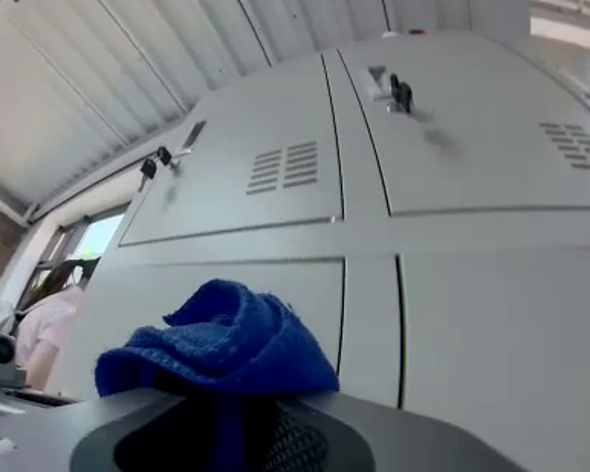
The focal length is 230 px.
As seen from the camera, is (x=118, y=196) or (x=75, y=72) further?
(x=118, y=196)

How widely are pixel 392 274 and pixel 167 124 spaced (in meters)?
1.99

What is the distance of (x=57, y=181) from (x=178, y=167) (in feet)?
10.19

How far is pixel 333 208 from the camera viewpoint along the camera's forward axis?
172 millimetres

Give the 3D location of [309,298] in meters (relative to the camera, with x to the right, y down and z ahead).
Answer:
(0.009, 0.037, 0.136)

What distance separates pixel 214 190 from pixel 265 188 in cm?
6.1

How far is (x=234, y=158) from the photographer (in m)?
0.26

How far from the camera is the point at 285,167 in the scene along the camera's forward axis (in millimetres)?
218

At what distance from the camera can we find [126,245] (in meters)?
0.23

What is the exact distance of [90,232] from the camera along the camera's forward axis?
1858 millimetres

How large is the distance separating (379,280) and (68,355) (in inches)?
11.60

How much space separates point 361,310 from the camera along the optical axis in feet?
0.41

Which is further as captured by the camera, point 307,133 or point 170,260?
point 307,133

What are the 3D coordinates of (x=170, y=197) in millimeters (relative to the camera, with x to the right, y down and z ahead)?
(-149, -49, 253)

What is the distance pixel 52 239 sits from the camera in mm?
1931

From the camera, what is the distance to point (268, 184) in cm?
21.0

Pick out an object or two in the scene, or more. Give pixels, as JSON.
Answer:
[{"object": "cloth", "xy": [220, 344]}]

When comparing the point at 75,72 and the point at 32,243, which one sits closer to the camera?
the point at 75,72
